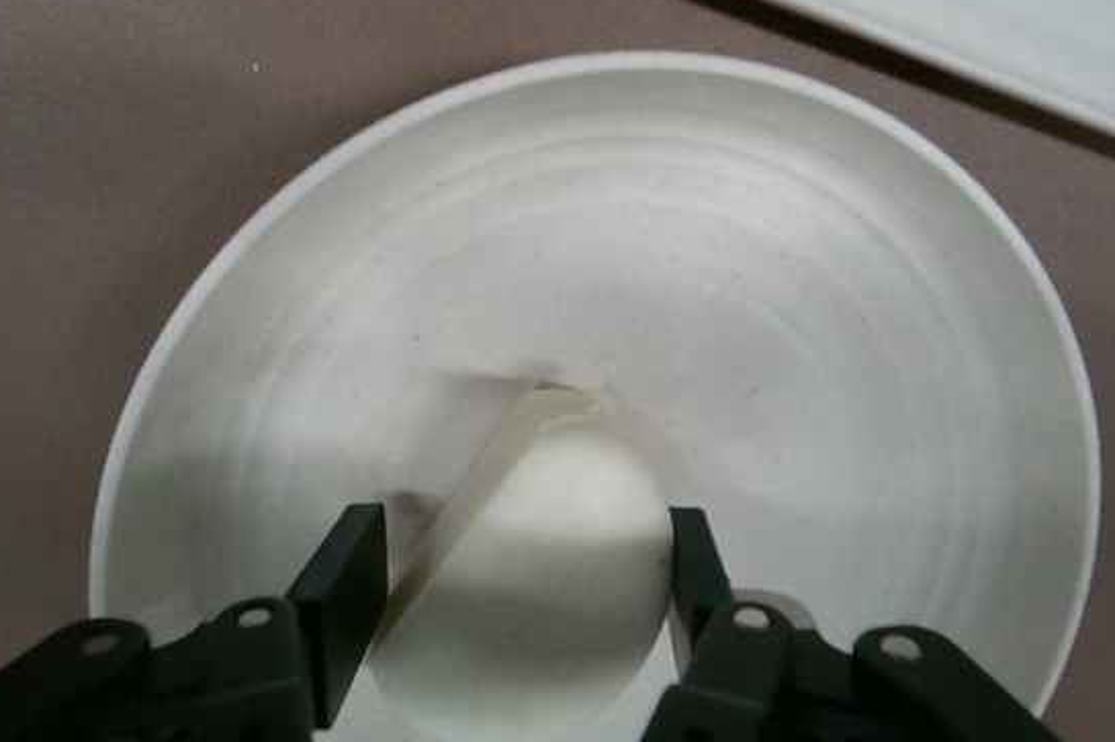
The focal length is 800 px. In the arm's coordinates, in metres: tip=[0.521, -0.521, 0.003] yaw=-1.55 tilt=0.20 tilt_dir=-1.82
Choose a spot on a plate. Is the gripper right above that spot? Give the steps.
Plate: pixel (710, 238)
Where the gripper would land: (523, 576)
Gap right in the picture ≈ 0.041 m
Gap up in the picture ≈ 0.069 m
Picture right, in the arm's axes = (cos(yaw), sin(yaw)) = (cos(-1.55), sin(-1.55)) = (0.021, -1.000)
Picture up, in the arm's axes = (-sin(yaw), cos(yaw)) = (1.000, 0.021)
Move = gap right · picture right + gap up · picture up = 0.041 · (0.021, -1.000) + 0.069 · (1.000, 0.021) = (0.070, -0.040) m
Target = tip + move = (0.521, -0.521) + (0.070, -0.040) = (0.591, -0.561) m
Distance to move = √(0.070² + (-0.040)²) = 0.081 m
Lined up (within 0.02 m)? 0.081 ≥ 0.02, so no
